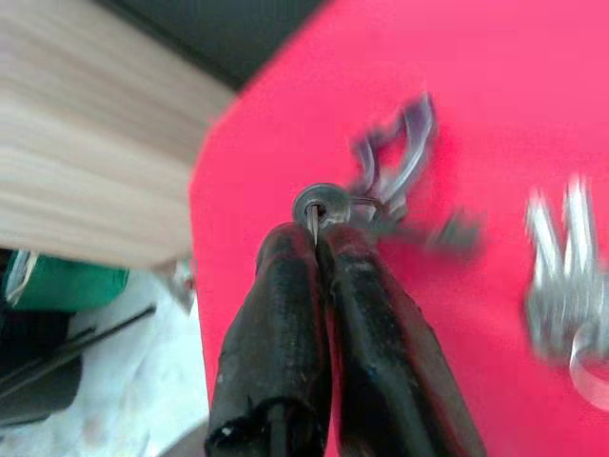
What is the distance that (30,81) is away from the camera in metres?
0.424

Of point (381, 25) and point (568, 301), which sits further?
point (381, 25)

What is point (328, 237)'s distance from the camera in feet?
0.290

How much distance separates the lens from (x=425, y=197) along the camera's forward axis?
5.28 inches

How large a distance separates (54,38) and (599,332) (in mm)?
564

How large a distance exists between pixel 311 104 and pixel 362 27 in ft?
0.150

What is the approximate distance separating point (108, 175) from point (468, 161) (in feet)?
1.772

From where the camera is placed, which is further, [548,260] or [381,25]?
[381,25]

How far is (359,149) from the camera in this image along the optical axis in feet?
0.538

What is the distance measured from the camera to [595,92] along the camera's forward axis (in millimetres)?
109

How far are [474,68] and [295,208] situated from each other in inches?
3.28

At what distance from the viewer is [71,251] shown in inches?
34.26

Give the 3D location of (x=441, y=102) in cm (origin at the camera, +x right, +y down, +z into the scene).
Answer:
(5.3, -4.5, 14.4)

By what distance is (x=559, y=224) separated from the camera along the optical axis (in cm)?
10.3

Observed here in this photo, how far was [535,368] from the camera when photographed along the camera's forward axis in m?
0.097

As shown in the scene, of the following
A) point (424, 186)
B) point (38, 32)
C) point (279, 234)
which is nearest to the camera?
point (279, 234)

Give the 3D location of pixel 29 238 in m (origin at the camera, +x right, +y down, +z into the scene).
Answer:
(-0.564, 0.033, 0.802)

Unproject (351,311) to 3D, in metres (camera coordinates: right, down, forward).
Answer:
(0.008, 0.014, 0.061)

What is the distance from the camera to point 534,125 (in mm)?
119

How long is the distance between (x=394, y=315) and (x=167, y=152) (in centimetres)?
51.0

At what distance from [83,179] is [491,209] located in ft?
1.936

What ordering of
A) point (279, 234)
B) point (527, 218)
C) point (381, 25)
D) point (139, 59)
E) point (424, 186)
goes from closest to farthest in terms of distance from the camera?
point (279, 234) → point (527, 218) → point (424, 186) → point (381, 25) → point (139, 59)

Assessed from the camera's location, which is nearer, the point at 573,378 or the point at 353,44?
the point at 573,378
